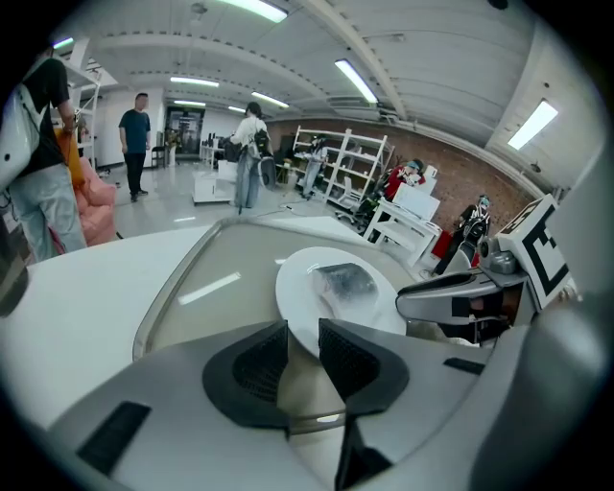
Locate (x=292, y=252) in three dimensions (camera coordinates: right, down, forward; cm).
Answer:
(-1.8, 0.7, 20.1)

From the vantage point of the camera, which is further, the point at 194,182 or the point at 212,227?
the point at 194,182

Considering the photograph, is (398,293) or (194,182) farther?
(194,182)

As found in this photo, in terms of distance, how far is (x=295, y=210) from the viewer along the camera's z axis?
2678 mm

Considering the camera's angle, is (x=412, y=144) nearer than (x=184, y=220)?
No

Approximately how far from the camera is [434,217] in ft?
8.371

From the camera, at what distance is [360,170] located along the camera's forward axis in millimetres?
3174

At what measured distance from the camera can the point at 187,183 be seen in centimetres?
247.4

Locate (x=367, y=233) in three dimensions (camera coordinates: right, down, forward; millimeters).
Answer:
(635, -143, 1403)

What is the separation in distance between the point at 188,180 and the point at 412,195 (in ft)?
13.658

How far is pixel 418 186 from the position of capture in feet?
7.444

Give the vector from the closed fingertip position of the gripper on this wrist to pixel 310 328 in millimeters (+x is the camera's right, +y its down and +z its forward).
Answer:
(-4, 15, 3)

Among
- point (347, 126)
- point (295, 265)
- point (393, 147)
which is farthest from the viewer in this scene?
point (347, 126)

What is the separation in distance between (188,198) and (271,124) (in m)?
5.793

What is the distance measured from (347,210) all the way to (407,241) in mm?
2372

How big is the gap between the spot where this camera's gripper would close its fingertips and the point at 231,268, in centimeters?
9.9

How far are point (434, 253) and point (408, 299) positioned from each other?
3.237 m

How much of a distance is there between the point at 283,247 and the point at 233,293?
0.099m

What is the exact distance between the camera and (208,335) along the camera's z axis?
85 mm

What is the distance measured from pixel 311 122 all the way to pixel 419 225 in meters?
5.101

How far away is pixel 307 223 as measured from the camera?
318 mm

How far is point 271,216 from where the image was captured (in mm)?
2181

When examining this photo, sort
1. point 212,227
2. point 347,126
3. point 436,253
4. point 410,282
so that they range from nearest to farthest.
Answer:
point 212,227 < point 410,282 < point 436,253 < point 347,126

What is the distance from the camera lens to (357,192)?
3151mm

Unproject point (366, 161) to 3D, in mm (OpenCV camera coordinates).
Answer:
(1462, -2046, 3006)

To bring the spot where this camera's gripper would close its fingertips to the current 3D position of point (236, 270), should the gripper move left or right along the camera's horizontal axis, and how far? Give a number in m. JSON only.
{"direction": "left", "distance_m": 0.081}

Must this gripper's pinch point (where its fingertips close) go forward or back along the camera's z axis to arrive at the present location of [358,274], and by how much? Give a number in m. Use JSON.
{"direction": "forward", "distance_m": 0.043}
